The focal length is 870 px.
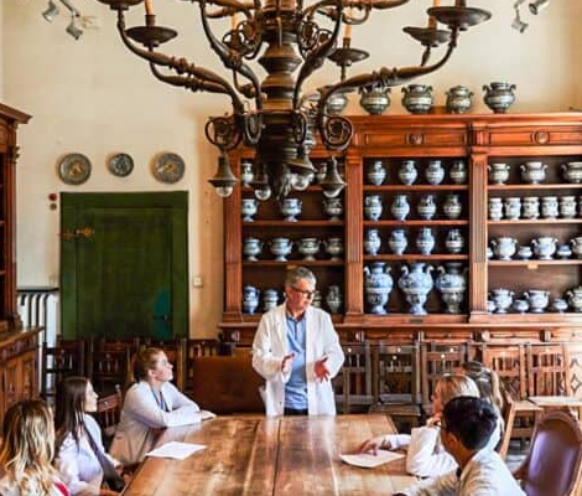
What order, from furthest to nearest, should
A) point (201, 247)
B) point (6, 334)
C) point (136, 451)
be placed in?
1. point (201, 247)
2. point (6, 334)
3. point (136, 451)

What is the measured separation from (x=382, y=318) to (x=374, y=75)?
423 cm

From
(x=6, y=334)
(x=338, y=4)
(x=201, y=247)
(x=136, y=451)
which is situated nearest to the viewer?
(x=338, y=4)

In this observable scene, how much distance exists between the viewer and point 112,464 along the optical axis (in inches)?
152

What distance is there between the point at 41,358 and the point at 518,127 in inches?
174

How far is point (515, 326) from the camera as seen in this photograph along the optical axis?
273 inches

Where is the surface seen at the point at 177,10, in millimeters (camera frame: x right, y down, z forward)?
(-976, -2043, 7630)

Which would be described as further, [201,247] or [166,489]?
[201,247]

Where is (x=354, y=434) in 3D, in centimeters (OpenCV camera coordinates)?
(29, 85, 395)

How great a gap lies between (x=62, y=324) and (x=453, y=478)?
5411mm

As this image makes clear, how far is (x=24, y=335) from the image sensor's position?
635cm

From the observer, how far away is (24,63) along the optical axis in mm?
7719

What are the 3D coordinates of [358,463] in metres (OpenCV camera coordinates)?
(0.27, 0.85, 3.41)

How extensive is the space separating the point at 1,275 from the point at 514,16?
4701mm

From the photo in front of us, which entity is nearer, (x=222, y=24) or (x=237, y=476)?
(x=237, y=476)

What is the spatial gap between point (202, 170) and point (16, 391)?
248cm

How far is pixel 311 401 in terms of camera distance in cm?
466

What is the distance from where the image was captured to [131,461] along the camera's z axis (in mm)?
4135

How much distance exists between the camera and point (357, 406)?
6597 millimetres

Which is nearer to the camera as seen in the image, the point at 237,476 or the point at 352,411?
the point at 237,476

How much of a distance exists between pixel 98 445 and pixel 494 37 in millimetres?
5190

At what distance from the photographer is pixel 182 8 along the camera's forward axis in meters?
7.63

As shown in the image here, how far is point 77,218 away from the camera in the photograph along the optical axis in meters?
7.66
